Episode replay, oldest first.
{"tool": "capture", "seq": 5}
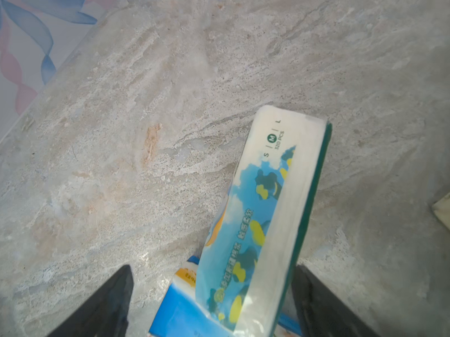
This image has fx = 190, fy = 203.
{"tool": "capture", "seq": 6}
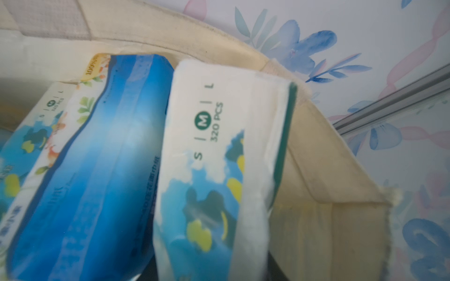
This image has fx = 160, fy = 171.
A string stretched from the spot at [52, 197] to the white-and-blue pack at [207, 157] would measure 8.6cm.
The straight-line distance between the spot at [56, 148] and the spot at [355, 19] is 37.3cm.
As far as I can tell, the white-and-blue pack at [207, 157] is 6.7cm from the camera.
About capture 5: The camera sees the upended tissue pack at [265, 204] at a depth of 13.1cm.
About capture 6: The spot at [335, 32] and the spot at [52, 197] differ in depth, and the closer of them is the spot at [52, 197].
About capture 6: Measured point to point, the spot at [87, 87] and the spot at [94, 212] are 9.4cm apart.
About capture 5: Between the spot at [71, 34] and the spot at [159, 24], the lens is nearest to the spot at [159, 24].
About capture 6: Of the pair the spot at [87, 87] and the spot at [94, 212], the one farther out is the spot at [87, 87].
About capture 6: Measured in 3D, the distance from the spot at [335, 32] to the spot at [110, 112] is 32.5cm.
